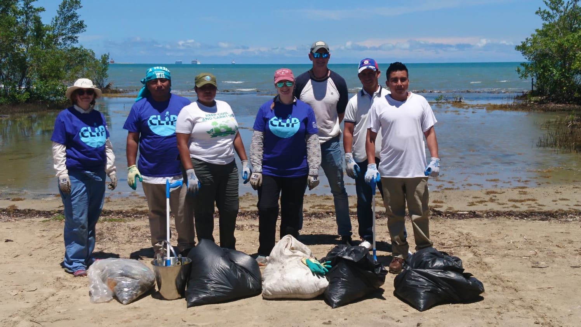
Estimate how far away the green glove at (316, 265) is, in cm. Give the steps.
Edge pixels: (301, 261), (331, 266)
Actual size ≈ 24.8 cm
Size in the image = sqrt((331 - 301)^2 + (266 - 261)^2) = 30 px
Focal length ≈ 520 px
Depth = focal length * actual size / size in the image = 520 * 24.8 / 30 = 429.9 cm
